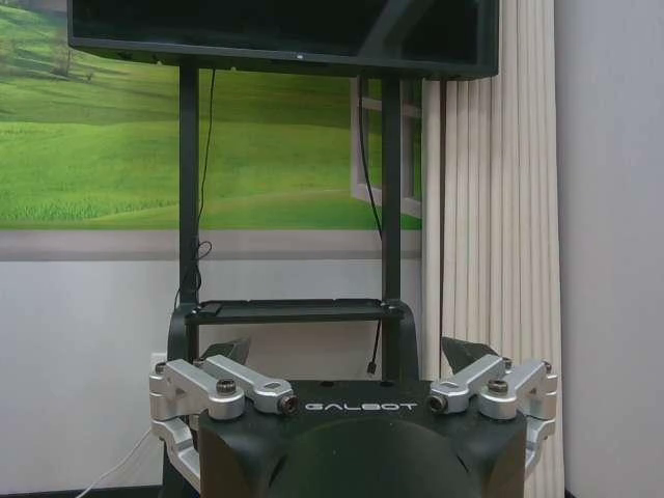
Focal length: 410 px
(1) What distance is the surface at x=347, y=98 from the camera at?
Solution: 116.2 cm.
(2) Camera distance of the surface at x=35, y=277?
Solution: 108.3 cm.
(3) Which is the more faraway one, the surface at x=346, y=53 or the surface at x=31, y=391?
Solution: The surface at x=31, y=391.
